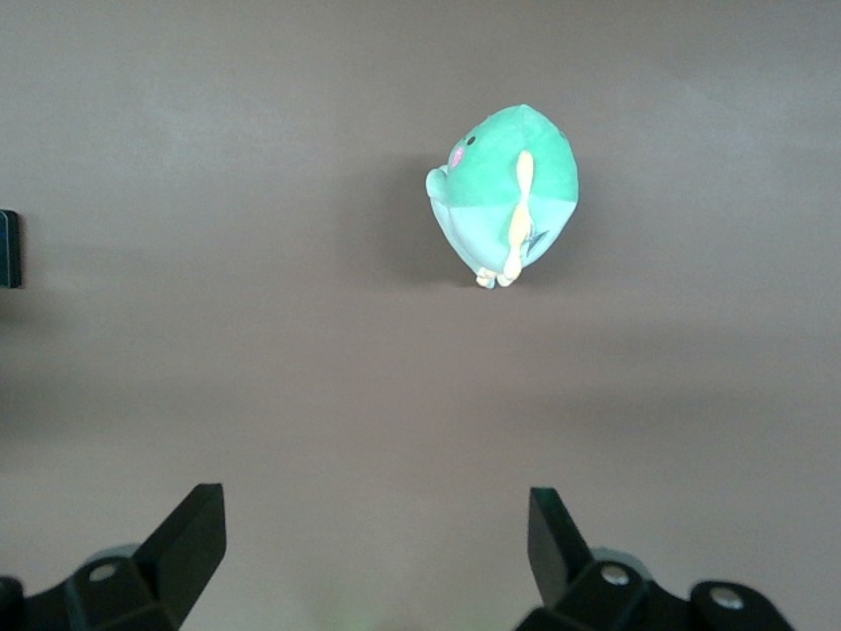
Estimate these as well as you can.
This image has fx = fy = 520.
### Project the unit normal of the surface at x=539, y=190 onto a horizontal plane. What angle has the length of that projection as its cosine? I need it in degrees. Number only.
67

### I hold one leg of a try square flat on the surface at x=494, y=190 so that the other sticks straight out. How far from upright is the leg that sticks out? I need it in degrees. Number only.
30

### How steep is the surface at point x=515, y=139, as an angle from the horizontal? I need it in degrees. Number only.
29

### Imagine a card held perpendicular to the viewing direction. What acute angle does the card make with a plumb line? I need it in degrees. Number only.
79

